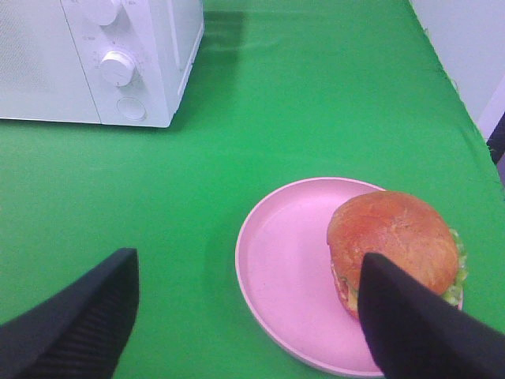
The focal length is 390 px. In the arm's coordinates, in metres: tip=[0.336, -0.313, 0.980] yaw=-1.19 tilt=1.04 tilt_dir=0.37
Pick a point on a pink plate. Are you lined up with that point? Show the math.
Pink plate: at (283, 260)
Where the gripper would land if it went straight down: below the image
Offset right in the image ≈ 0.044 m
Offset up in the image ≈ 0.133 m
Image right, in the arm's axes = (cos(yaw), sin(yaw)) = (cos(-1.19), sin(-1.19)) = (0.372, -0.928)
Image up, in the arm's axes = (-sin(yaw), cos(yaw)) = (0.928, 0.372)
Move = offset right × image right + offset up × image up = 0.044 × (0.372, -0.928) + 0.133 × (0.928, 0.372) = (0.140, 0.009) m
Goal = tip + move = (0.336, -0.313) + (0.140, 0.009) = (0.476, -0.304) m
Distance to move = √(0.140² + 0.009²) = 0.140 m
Lined up (within 0.02 m)? 0.140 ≥ 0.02, so no
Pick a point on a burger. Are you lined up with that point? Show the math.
Burger: at (391, 236)
Where the gripper would land if it went straight down: below the image
Offset right in the image ≈ 0.112 m
Offset up in the image ≈ 0.100 m
Image right, in the arm's axes = (cos(yaw), sin(yaw)) = (cos(-1.19), sin(-1.19)) = (0.372, -0.928)
Image up, in the arm's axes = (-sin(yaw), cos(yaw)) = (0.928, 0.372)
Move = offset right × image right + offset up × image up = 0.112 × (0.372, -0.928) + 0.100 × (0.928, 0.372) = (0.134, -0.067) m
Goal = tip + move = (0.336, -0.313) + (0.134, -0.067) = (0.470, -0.380) m
Distance to move = √(0.134² + (-0.067)²) = 0.150 m
Lined up (within 0.02 m)? 0.150 ≥ 0.02, so no
